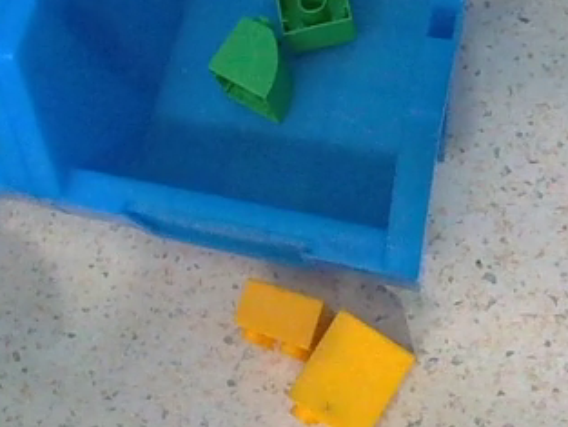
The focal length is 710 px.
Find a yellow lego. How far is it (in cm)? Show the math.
Location: (343, 389)
Edge pixels: (324, 422), (378, 333)
Size in pixels = √((378 - 324)² + (422 - 333)²) = 104 px
True size ≈ 3.7 cm
Depth = focal length × true size / size in pixels = 710 × 3.7 / 104 = 25.3 cm
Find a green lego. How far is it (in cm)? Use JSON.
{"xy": [316, 20], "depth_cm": 32.2}
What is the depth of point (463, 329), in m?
0.282
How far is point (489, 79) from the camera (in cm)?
31.3
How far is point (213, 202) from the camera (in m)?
0.266
